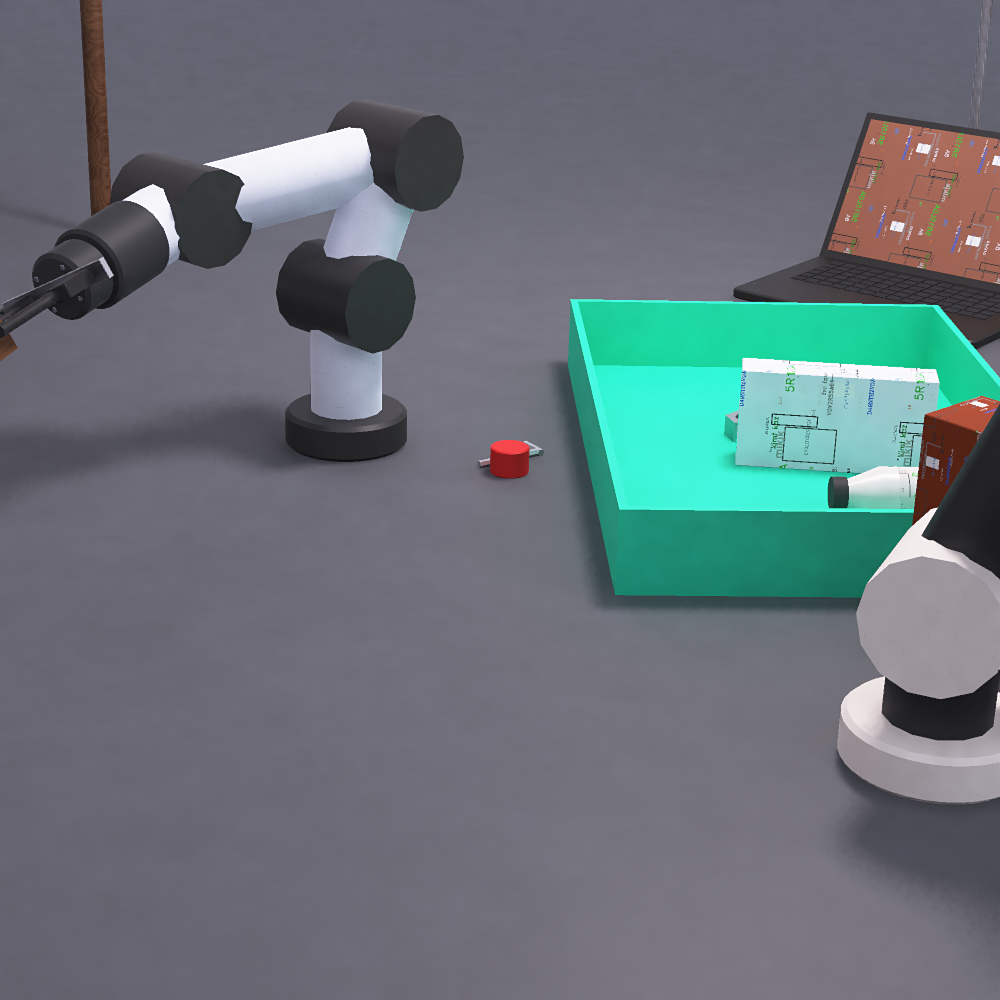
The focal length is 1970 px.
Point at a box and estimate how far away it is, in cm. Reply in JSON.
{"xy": [832, 415], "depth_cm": 183.6}
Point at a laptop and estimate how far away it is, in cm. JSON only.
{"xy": [909, 228], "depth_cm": 250.8}
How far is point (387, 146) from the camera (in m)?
1.79
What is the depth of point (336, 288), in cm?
179.9
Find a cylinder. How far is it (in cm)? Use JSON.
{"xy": [509, 459], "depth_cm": 181.9}
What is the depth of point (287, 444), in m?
1.90
